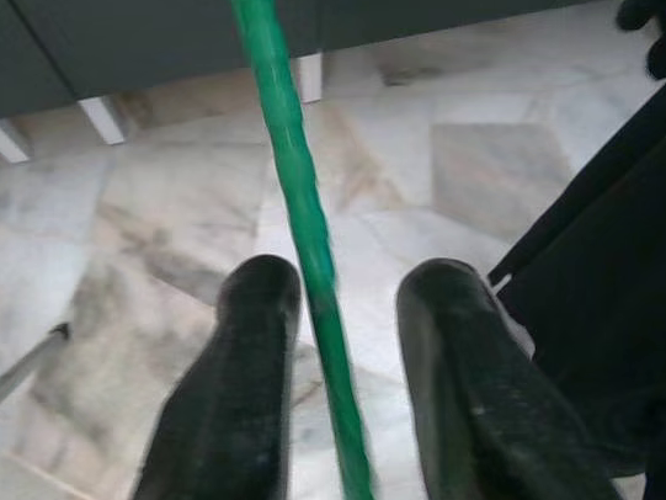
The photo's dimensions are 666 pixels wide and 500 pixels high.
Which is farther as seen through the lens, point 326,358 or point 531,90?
point 531,90

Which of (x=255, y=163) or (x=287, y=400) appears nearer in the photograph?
(x=287, y=400)

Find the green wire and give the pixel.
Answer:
(275, 105)

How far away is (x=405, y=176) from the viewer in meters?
0.880

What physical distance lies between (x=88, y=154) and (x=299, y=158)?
0.929 meters

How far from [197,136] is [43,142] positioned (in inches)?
11.44

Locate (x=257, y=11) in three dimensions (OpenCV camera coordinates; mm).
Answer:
(-13, -40, 83)

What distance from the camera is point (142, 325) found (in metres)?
0.766

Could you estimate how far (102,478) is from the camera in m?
0.669

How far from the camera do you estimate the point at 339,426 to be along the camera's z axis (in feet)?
0.318

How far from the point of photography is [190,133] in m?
0.906

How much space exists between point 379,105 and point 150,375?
2.068 ft

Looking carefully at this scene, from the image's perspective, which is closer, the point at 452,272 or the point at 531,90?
the point at 452,272

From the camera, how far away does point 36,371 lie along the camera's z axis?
74.2cm

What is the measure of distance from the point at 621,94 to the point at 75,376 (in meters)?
1.086

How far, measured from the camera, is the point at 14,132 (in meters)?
0.845

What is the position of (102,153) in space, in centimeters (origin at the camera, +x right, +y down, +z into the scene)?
(-42.5, -17.8, 88.7)

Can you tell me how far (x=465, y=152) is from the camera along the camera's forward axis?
0.904 m
